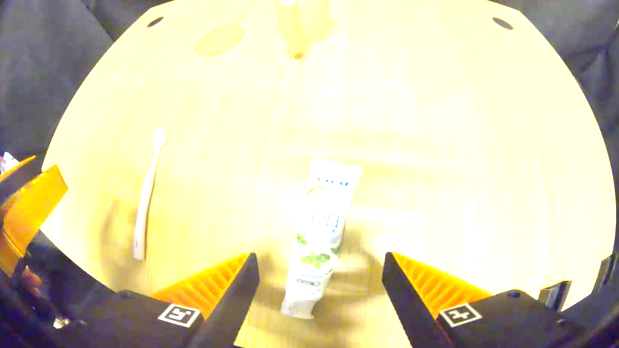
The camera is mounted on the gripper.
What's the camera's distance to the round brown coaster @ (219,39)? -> From the viewpoint of this photo, the round brown coaster @ (219,39) is 35.2 cm away.
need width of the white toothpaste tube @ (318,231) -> The breadth of the white toothpaste tube @ (318,231) is about 3.6 cm.
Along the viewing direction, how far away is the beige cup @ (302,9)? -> The scene depth at the beige cup @ (302,9) is 27.7 cm.
